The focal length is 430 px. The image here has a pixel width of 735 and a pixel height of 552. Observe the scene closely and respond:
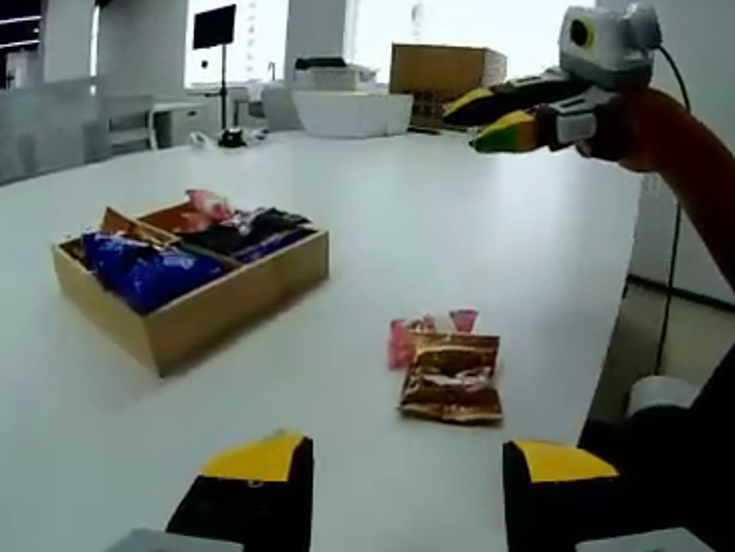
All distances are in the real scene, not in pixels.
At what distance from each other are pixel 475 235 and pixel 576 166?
2.655 feet

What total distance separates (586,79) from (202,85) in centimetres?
433.3

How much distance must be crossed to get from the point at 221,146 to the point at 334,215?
0.70 meters

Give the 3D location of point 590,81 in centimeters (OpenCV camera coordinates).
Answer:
(18.4, -16.0, 29.0)

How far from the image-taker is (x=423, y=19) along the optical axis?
2.36 meters

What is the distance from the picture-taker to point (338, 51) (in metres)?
2.75

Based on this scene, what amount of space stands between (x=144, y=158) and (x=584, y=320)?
105.4 centimetres

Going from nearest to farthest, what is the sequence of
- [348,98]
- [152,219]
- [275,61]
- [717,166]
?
[717,166], [152,219], [348,98], [275,61]

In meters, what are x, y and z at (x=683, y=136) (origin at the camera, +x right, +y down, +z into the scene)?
(0.269, -0.115, 0.273)

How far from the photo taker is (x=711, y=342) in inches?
60.96

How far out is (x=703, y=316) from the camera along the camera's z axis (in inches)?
69.85

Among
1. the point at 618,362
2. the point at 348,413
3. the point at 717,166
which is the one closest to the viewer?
the point at 348,413

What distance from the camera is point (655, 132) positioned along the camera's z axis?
283mm

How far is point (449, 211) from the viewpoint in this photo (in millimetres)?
626

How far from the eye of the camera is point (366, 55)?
270.8 cm

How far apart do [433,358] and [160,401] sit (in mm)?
180

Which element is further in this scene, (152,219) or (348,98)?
(348,98)

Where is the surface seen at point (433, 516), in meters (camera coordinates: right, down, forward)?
(0.029, 0.117, 0.181)

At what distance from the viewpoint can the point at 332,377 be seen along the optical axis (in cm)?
27.8

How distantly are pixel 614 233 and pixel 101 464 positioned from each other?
671 mm

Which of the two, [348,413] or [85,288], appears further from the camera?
[85,288]

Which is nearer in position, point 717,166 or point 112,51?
point 717,166

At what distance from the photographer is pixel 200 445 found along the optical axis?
0.21m
